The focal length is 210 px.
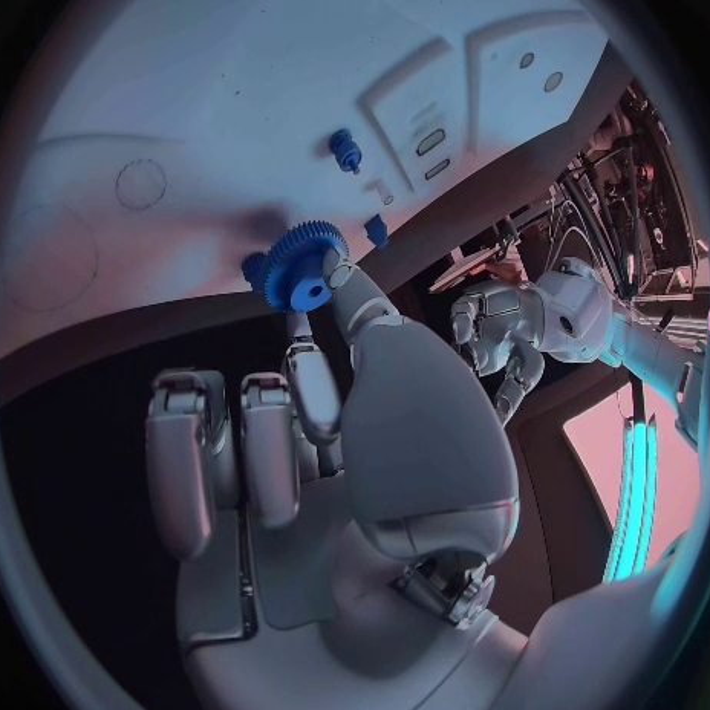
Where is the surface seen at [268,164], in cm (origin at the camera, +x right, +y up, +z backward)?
(-4.5, 8.0, -8.5)

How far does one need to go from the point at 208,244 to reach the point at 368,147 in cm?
11.3

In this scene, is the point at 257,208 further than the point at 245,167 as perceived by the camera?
Yes

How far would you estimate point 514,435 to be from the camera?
188.1 centimetres

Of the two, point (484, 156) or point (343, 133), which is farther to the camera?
point (484, 156)

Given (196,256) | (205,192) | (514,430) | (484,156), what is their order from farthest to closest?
(514,430) → (484,156) → (196,256) → (205,192)

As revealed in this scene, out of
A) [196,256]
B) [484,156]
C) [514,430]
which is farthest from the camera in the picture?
[514,430]

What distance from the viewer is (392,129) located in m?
0.09

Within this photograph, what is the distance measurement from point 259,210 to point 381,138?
86 millimetres

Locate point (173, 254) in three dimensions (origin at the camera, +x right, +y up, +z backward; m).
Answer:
(-0.111, 0.049, -0.091)

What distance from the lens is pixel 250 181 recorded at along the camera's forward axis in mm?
87

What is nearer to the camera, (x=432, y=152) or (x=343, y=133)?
(x=343, y=133)

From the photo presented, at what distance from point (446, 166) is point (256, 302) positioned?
242 mm

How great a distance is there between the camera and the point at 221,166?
0.07 metres

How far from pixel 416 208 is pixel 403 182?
0.228 ft

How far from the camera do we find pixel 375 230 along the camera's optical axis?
19.1cm

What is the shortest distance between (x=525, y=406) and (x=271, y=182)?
308.7 cm

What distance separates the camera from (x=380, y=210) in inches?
7.31

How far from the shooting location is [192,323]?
0.595 feet

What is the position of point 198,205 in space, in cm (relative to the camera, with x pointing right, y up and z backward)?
(-8.2, 6.3, -7.8)

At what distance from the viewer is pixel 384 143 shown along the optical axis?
0.11 metres

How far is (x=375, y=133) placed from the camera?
0.10 meters

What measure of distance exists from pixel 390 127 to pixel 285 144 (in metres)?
0.06
